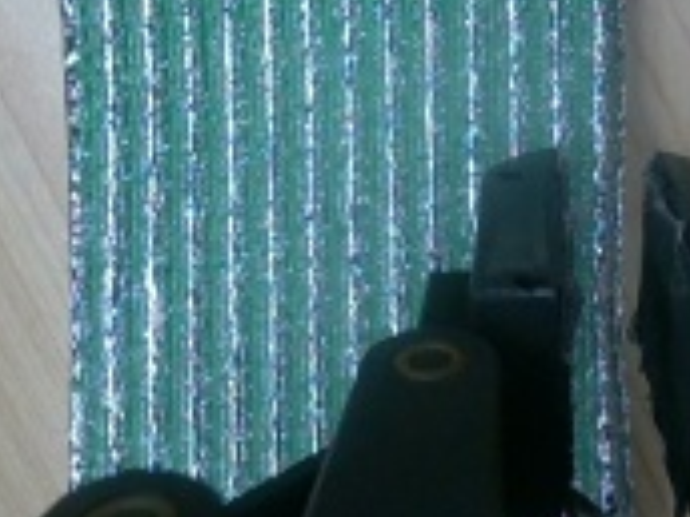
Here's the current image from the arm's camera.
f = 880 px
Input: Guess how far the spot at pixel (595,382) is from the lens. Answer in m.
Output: 0.127 metres.
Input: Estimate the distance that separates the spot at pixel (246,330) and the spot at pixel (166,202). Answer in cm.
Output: 2.3 centimetres.
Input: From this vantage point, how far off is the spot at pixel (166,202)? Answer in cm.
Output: 14.0 centimetres.
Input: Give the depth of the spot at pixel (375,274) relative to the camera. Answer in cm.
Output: 13.5 centimetres.
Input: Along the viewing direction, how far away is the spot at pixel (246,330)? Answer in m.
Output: 0.140 metres.
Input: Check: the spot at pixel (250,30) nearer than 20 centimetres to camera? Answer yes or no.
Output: Yes.
